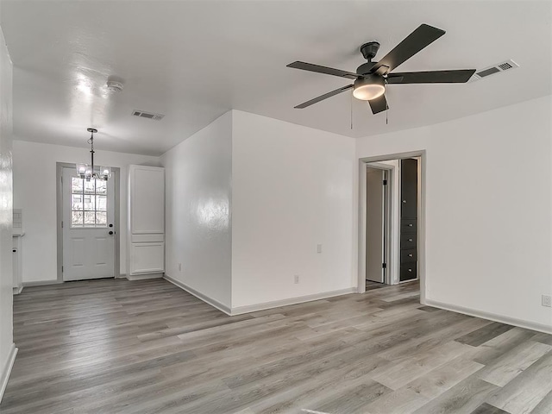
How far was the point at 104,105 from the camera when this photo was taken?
3783 mm

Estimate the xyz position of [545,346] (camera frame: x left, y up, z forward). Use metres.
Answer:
(-2.60, -1.34, 3.04)

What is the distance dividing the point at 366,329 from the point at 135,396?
7.85 feet

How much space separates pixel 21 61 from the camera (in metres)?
2.70

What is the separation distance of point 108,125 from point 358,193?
4.04 m

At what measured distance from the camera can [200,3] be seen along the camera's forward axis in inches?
77.4

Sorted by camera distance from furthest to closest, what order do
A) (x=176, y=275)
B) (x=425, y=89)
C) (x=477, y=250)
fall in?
(x=176, y=275) → (x=477, y=250) → (x=425, y=89)

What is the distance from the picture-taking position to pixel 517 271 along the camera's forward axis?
3.62 m

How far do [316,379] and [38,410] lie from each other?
1.88 meters

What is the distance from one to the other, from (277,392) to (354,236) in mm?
3435

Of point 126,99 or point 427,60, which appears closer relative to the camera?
point 427,60

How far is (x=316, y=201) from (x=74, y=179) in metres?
4.76

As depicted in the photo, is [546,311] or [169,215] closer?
[546,311]

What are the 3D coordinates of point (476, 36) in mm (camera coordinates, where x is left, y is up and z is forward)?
(-1460, 1241, 2291)

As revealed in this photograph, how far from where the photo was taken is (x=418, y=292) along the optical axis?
17.1ft

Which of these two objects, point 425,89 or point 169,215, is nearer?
point 425,89

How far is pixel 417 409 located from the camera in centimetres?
204

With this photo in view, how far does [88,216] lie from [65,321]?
3.08m

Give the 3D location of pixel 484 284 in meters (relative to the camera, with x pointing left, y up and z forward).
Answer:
(-2.59, -0.96, 3.91)

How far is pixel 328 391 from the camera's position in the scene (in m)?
2.25

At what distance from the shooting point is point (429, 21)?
211cm

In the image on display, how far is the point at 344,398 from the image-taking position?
216 cm

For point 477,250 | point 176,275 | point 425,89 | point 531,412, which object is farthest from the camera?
point 176,275
